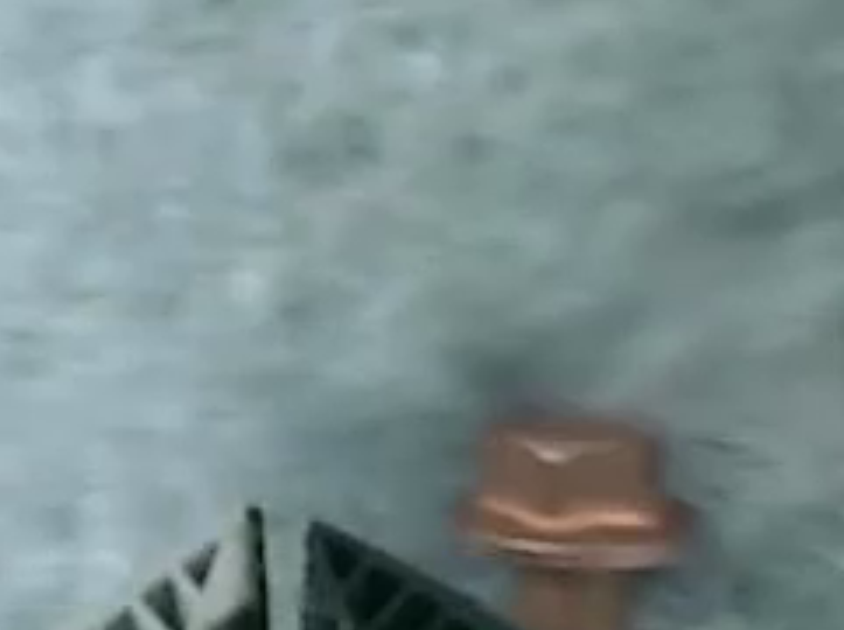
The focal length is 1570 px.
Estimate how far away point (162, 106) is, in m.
0.127
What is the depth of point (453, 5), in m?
0.129
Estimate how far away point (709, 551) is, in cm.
13.6
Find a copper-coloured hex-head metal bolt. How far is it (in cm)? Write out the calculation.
Position in the image: (569, 502)
Edges: (474, 495), (652, 570)
Apparent size = √((652 - 474)² + (570 - 495)²) = 193 px
True size ≈ 1.6 cm
Distance = focal length · true size / apparent size = 1570 · 1.6 / 193 = 13.0 cm
